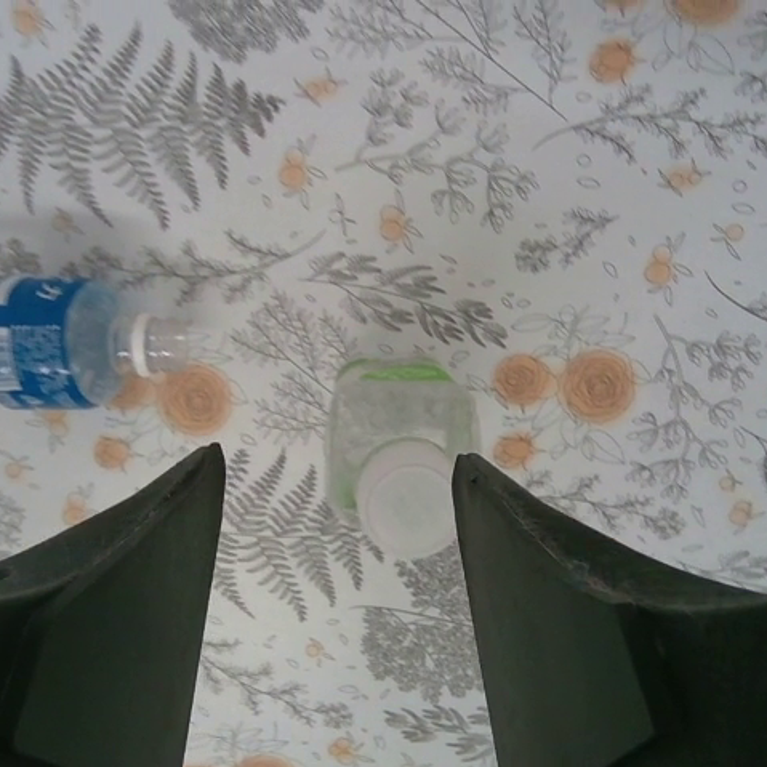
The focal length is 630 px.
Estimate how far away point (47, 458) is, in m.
0.352
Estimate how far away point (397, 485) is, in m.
0.180
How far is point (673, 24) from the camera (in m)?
0.306
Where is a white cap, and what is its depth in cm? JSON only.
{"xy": [404, 500], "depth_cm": 18.1}
